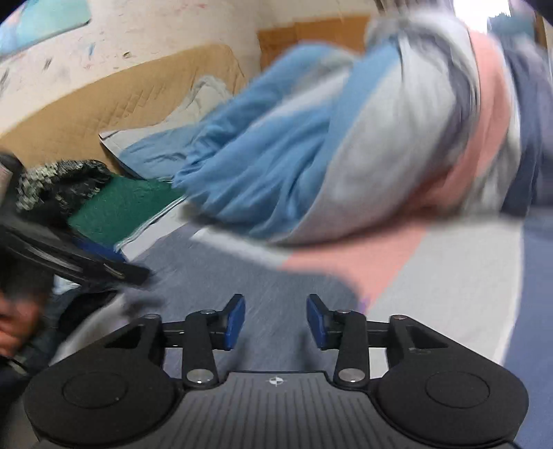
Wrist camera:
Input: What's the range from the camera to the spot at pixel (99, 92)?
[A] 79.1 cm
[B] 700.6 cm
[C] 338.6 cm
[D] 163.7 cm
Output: [A] 79.1 cm
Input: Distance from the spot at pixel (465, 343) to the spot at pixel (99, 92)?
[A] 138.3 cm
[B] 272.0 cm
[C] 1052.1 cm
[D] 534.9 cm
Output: [A] 138.3 cm
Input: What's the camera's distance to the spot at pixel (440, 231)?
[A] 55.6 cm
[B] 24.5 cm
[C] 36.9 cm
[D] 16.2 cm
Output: [C] 36.9 cm
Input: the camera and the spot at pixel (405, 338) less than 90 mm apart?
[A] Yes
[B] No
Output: [A] Yes
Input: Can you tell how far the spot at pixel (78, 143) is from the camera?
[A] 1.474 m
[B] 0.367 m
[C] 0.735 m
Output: [C] 0.735 m
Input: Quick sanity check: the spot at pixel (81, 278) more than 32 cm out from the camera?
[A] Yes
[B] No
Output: [B] No
